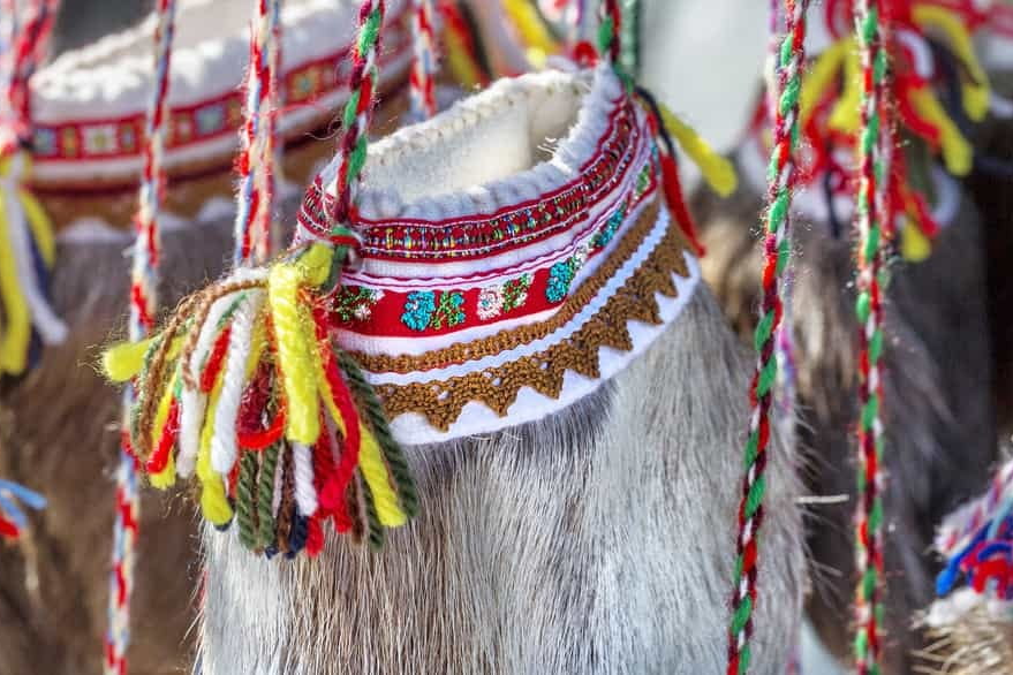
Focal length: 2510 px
Question: For a 0.14 meters opening, is the yarn tassel seen at 266,410 narrow enough?
A. No
B. Yes
Answer: B

